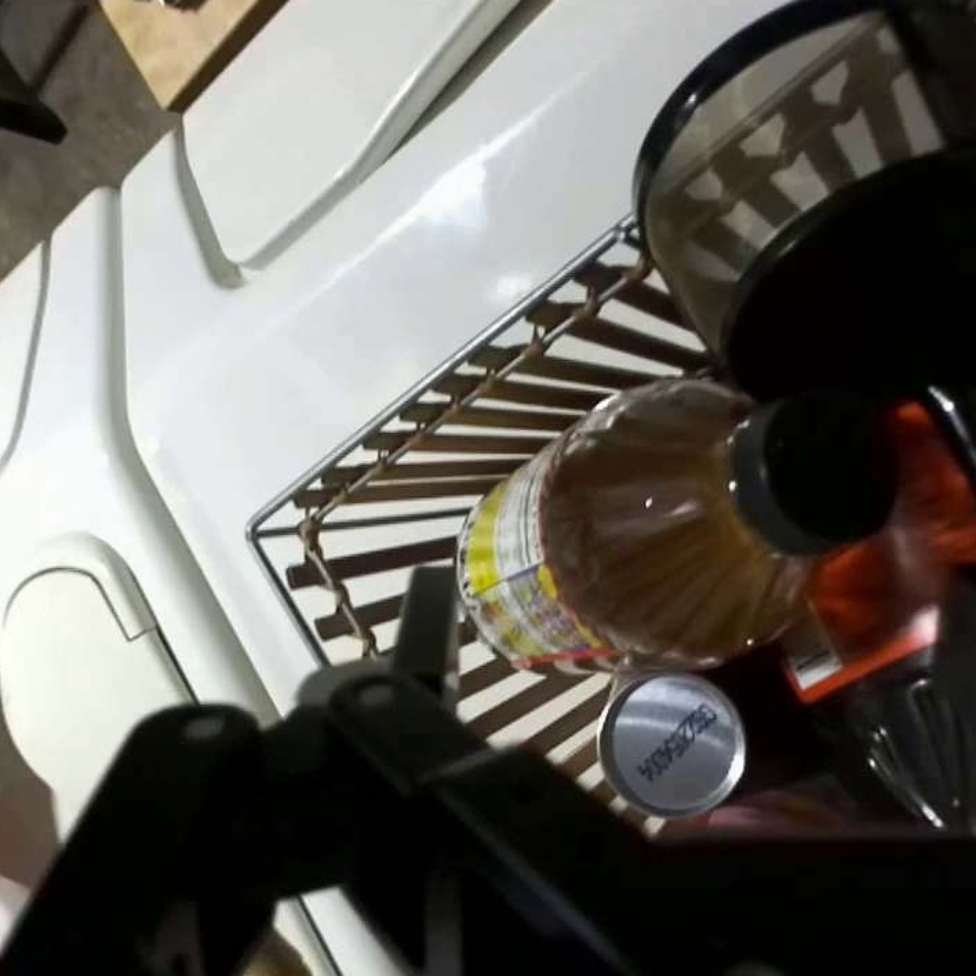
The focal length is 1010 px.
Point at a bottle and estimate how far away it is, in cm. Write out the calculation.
Location: (647, 543)
Edges: (672, 381), (679, 666)
Size in pixels = √((679 − 672)² + (666 − 381)²) = 285 px
Physical size ≈ 6.1 cm
Distance from the camera = focal length × physical size / size in pixels = 1010 × 6.1 / 285 = 21.6 cm
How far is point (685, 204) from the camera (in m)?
0.228
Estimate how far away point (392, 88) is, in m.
0.417
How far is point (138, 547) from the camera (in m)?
0.498
